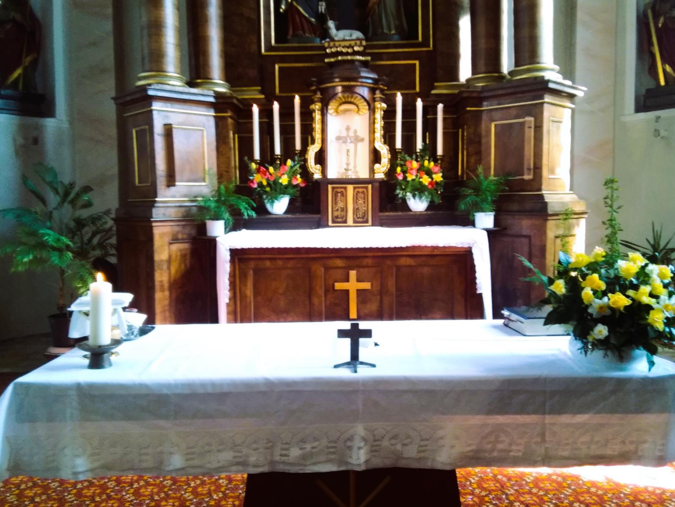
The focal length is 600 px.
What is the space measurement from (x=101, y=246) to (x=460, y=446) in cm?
579

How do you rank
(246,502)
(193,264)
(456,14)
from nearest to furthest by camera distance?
(246,502), (193,264), (456,14)

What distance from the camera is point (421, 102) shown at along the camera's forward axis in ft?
20.7

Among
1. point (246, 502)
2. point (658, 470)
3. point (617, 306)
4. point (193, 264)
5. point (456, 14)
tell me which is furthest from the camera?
point (456, 14)

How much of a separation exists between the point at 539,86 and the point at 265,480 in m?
4.62

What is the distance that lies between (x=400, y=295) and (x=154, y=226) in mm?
2364

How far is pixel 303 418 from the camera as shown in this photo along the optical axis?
208cm

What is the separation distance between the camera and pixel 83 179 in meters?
7.95

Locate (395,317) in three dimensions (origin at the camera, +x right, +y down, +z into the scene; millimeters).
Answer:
(523, 568, 5418)

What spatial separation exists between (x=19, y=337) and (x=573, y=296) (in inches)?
278

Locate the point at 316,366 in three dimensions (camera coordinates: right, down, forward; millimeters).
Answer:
(-76, 408, 2205)

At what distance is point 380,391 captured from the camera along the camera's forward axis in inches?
81.4

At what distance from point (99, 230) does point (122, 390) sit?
17.7 ft

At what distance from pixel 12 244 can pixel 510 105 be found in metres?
5.36

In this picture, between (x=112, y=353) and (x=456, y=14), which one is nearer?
(x=112, y=353)

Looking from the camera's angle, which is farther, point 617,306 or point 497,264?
point 497,264

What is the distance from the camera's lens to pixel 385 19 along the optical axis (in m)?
7.16

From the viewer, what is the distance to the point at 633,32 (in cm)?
773

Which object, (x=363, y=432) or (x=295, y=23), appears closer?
(x=363, y=432)

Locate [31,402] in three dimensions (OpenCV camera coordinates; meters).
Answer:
(-1.03, 0.50, 2.07)

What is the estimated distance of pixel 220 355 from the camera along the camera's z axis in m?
2.36

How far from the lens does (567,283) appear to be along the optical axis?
220 centimetres

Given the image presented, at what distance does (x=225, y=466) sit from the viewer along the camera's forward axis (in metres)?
2.07
